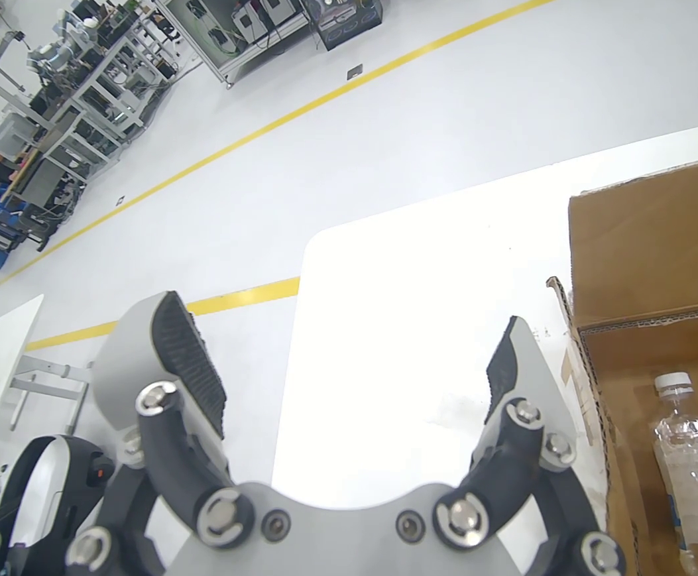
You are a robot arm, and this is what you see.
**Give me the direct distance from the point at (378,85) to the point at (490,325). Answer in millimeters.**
about 1989 mm

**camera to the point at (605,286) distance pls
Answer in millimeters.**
about 228 mm

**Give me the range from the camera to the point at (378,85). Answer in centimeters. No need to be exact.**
about 196 cm

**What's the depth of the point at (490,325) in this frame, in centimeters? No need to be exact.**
about 44 cm

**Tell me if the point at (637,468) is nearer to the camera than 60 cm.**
yes

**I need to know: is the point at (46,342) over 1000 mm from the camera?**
yes

